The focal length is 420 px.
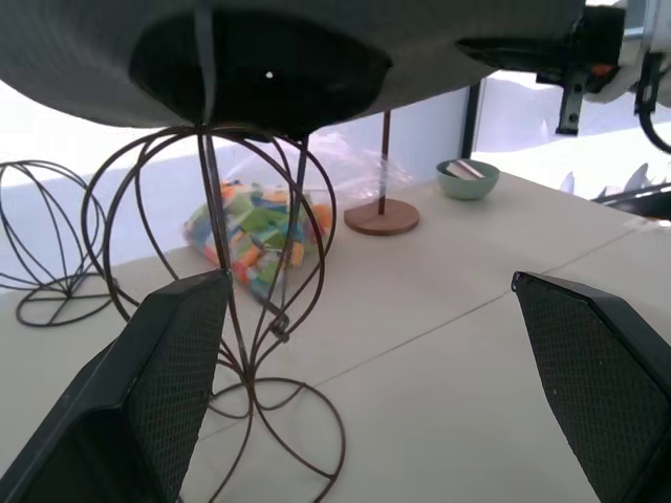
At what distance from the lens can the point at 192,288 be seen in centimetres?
8.2

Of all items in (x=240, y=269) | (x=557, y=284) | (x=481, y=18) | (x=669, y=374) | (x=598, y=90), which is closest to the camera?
(x=669, y=374)

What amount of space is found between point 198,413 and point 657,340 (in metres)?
0.083

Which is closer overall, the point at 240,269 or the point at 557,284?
the point at 557,284

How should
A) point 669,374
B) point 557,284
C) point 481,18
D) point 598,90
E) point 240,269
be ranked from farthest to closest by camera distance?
point 240,269 → point 598,90 → point 481,18 → point 557,284 → point 669,374

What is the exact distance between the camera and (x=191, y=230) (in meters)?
0.685

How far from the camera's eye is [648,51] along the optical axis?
0.285m

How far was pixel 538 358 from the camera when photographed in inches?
3.68

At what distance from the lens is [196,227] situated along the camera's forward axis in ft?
2.210

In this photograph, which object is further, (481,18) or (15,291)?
(15,291)

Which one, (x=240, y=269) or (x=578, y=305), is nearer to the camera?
(x=578, y=305)

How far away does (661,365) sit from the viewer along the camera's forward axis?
62mm

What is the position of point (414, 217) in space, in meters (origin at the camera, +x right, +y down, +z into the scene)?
(0.146, -0.068, 0.761)

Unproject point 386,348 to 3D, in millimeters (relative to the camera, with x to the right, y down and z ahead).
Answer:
(57, 105, 462)

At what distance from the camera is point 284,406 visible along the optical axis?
402mm

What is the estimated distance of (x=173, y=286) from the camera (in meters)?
0.084

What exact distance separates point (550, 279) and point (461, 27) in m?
0.175

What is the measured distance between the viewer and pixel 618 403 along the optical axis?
6.8 centimetres

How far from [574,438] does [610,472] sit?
1.1 cm

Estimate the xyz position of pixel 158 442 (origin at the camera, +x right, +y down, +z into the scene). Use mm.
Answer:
(-28, 30, 64)

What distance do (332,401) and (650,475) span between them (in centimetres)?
36.4

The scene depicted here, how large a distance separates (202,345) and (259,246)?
51.4cm

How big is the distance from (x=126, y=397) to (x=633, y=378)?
76mm
